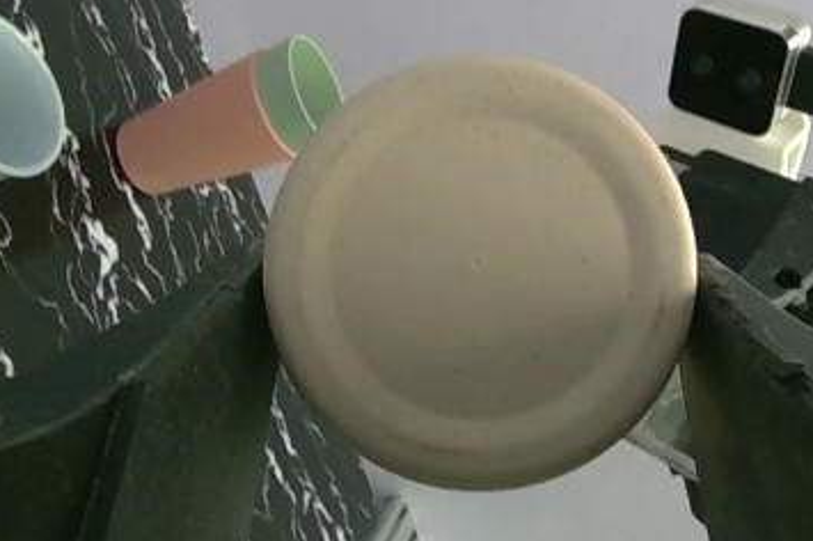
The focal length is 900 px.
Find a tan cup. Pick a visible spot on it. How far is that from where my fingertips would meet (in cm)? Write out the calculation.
Where the fingertips would meet: at (482, 269), depth: about 14.9 cm
Tan cup: at (248, 115), depth: about 63.8 cm
Ahead = object depth - fingertip depth = 63.8 - 14.9 = 48.9 cm
Right of the fingertips: about -17.3 cm
Down from the fingertips: about -4.6 cm
Straight-line distance = sqrt(ahead^2 + right^2 + down^2) = sqrt(48.9^2 + (-17.3)^2 + (-4.6)^2) = 52.1 cm
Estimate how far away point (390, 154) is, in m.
0.122
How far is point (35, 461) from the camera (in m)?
0.065
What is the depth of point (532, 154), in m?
0.122
